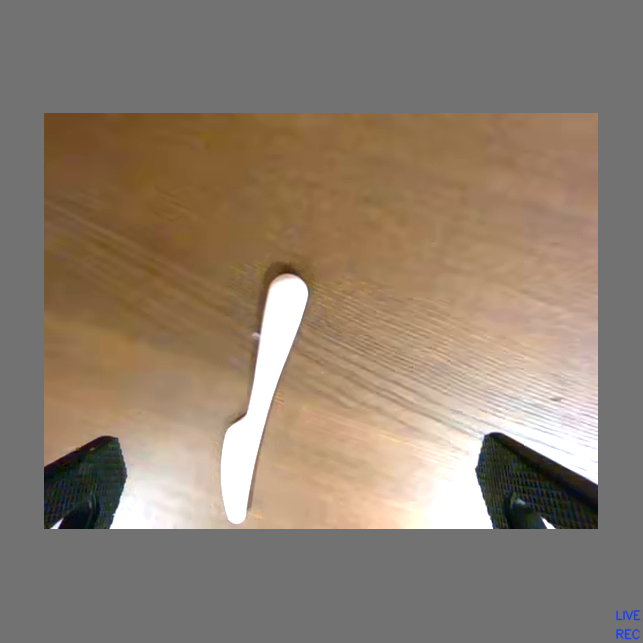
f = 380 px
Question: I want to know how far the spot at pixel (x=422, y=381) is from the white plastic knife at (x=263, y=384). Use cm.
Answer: 10.0

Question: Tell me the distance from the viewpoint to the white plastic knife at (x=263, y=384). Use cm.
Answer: 23.8

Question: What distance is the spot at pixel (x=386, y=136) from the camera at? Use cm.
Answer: 20.1

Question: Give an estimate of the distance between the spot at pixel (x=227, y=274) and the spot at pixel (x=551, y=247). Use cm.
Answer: 18.3

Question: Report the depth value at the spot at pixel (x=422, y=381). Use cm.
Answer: 23.3

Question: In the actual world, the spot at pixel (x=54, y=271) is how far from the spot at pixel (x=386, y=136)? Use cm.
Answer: 21.9

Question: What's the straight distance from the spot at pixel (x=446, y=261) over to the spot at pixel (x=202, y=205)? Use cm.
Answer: 14.4

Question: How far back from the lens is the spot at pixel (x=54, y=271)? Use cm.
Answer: 23.2

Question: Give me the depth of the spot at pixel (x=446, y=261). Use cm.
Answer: 21.5

